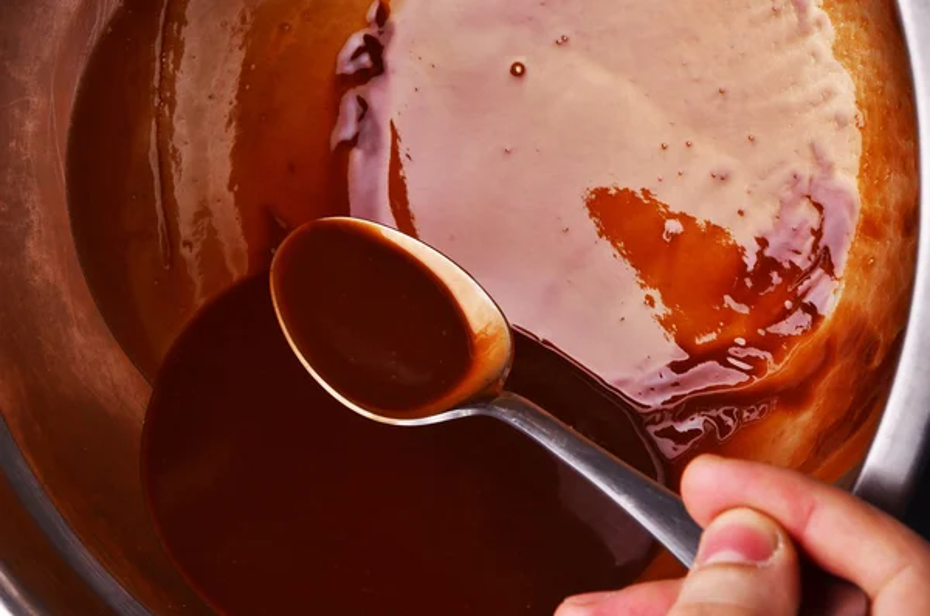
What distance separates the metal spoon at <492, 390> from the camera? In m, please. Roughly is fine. 0.32 metres or so.
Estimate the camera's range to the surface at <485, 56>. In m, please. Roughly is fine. It's roughly 0.37 metres from the lens.
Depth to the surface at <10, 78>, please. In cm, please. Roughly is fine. That's 33 centimetres.
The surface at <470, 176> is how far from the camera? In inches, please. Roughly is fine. It's 15 inches away.
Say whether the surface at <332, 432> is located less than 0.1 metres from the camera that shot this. no
